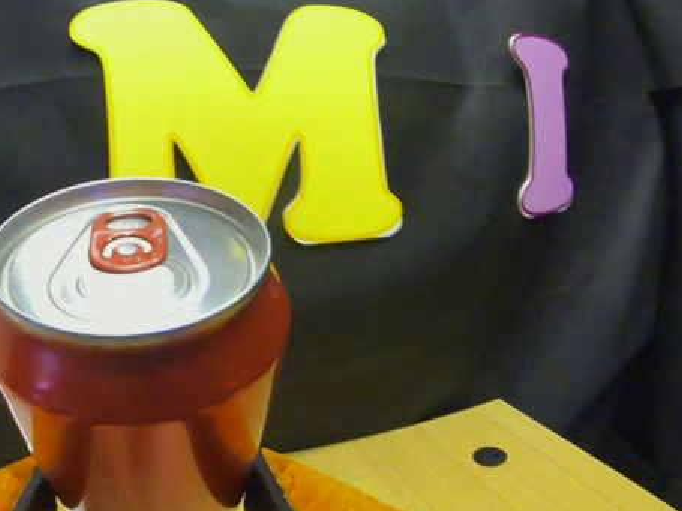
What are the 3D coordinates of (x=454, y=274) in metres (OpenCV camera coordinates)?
(0.149, 0.027, 0.609)

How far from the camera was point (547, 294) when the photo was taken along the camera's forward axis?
72.2 centimetres

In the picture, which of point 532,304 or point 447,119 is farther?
point 532,304

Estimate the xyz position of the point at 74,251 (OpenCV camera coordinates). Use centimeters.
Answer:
(-4.7, -0.1, 7.6)

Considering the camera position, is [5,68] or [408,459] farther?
[408,459]

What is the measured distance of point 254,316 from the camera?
83mm

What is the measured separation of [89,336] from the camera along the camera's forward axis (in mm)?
63

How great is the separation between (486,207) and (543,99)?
22.3cm

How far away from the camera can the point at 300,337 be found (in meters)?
0.526

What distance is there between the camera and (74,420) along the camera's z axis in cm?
6.7

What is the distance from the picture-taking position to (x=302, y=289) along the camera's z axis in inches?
20.37

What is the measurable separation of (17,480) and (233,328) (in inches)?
3.53

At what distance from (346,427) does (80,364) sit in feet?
1.953

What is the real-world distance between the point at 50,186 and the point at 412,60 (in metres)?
0.440

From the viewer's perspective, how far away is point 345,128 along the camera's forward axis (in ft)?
1.679

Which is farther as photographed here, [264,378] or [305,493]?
[305,493]

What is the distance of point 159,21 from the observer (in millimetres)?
410
